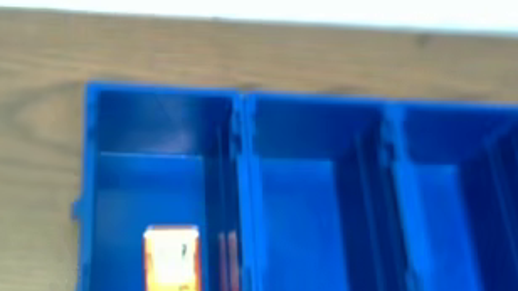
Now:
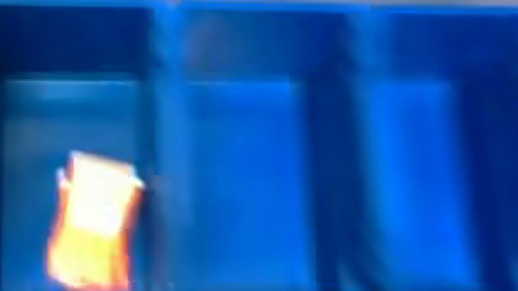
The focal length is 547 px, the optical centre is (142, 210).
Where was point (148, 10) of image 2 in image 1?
[229, 100]
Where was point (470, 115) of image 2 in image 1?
[473, 190]
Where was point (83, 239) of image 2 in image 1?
[167, 277]
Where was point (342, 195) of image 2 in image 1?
[376, 247]
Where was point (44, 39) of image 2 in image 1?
[139, 120]
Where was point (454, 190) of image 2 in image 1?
[465, 253]
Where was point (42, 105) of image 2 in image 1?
[129, 174]
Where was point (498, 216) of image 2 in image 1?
[503, 270]
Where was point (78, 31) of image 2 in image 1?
[167, 114]
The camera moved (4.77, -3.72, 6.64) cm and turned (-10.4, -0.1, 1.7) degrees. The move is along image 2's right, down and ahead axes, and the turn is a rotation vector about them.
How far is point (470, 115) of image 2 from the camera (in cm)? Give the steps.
Match in image 1: (473, 190)
Lens distortion: small
Corrected for the turn = (473, 190) rotated by (10.4, 0.1, -1.7) degrees = (480, 79)
Shift in y = 79 - 115 = -36 px
Pixels from centre = 79 - 210 = -131 px
Depth = (focal length · move down - pixels from centre · move ahead) / shift = (547 · (-3.72) - (-131) · 6.64) / (-36) = (-2034.84 - (-869.84)) / (-36) = -1165 / (-36) = 32.4 cm
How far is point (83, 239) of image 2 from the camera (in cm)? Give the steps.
Match in image 1: (167, 277)
Lens distortion: small
Corrected for the turn = (167, 277) rotated by (10.4, 0.1, -1.7) degrees = (168, 177)
Shift in x = 168 - 83 = 85 px
Pixels from centre = 168 - 142 = 26 px
Depth = (focal length · move right - pixels from centre · move ahead) / shift = (547 · 4.77 - 26 · 6.64) / 85 = (2609.19 - 172.64) / 85 = 2436.55 / 85 = 28.7 cm
